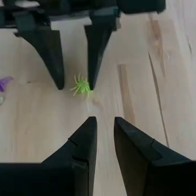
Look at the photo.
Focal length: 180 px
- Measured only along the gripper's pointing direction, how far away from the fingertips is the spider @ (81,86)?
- 0.119 meters
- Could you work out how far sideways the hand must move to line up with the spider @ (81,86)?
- 0.024 meters to the left
